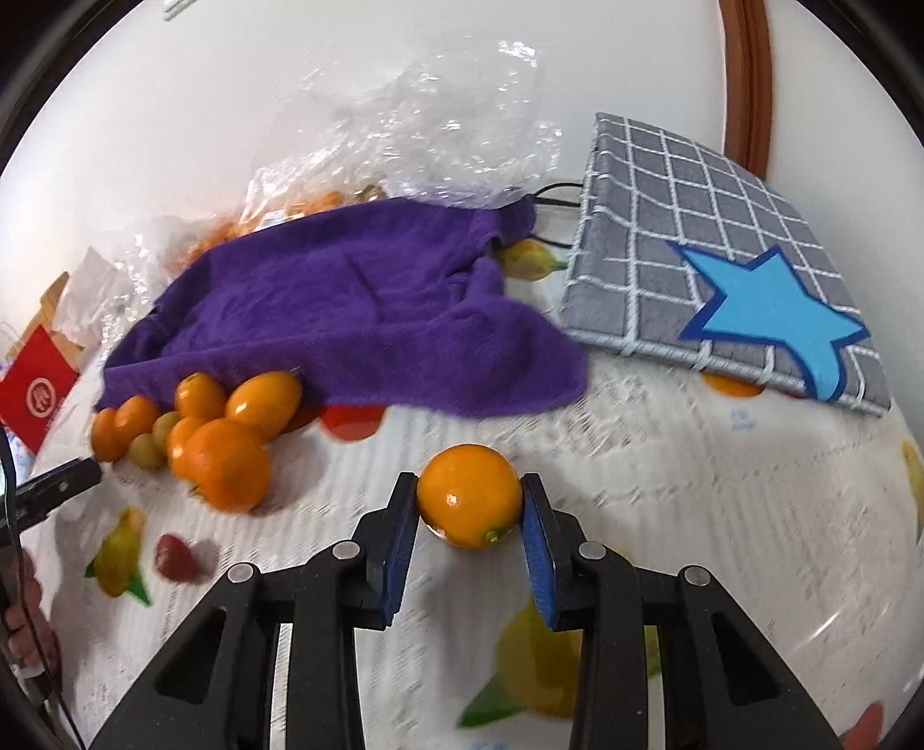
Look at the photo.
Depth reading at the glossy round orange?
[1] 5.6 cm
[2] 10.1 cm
[2] 10.1 cm
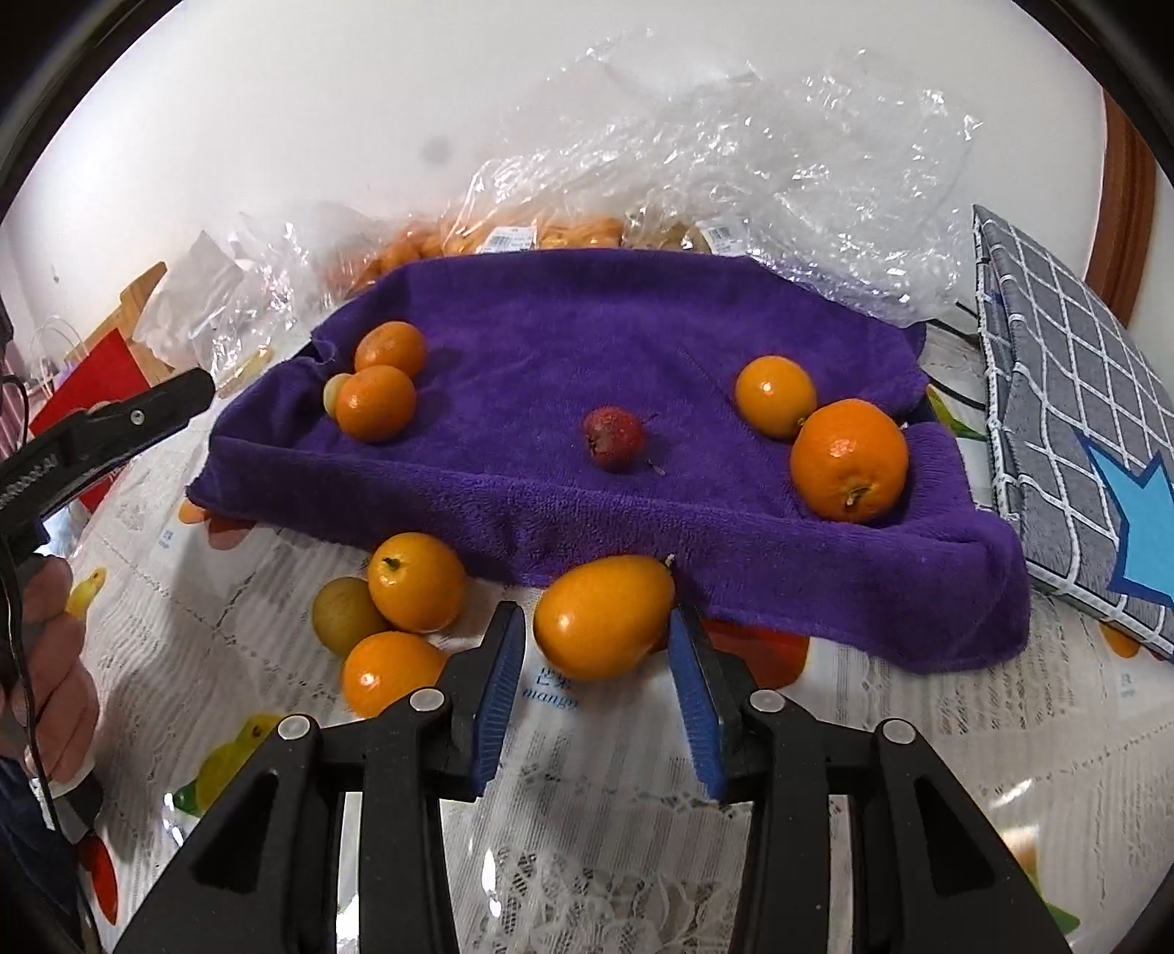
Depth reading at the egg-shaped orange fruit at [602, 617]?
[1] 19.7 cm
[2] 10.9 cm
[2] 10.9 cm
